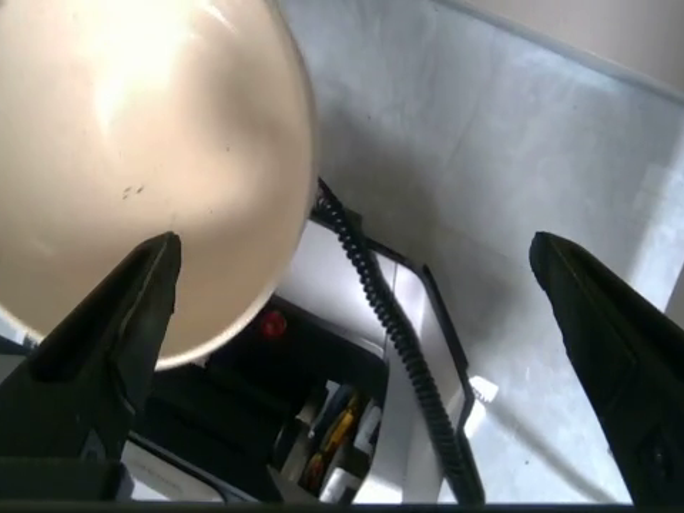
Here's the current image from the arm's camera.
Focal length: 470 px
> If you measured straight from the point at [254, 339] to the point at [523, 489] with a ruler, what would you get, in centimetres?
50.6 centimetres
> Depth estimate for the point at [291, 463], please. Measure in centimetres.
48.0 centimetres
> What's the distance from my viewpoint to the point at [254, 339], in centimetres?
52.2 centimetres
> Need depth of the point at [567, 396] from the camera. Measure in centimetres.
69.1 centimetres
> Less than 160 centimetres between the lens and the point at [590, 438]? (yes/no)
Yes
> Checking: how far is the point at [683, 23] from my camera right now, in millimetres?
499 millimetres
